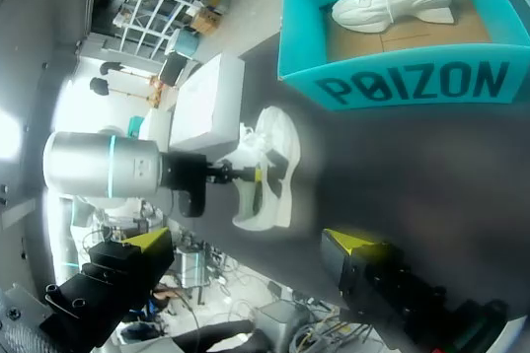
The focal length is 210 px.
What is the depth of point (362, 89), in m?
0.28
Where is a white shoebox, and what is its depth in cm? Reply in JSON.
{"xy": [206, 120], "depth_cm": 61.9}
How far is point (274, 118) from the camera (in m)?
0.47
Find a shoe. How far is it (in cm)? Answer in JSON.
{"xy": [267, 149], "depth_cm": 43.7}
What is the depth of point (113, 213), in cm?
357.7
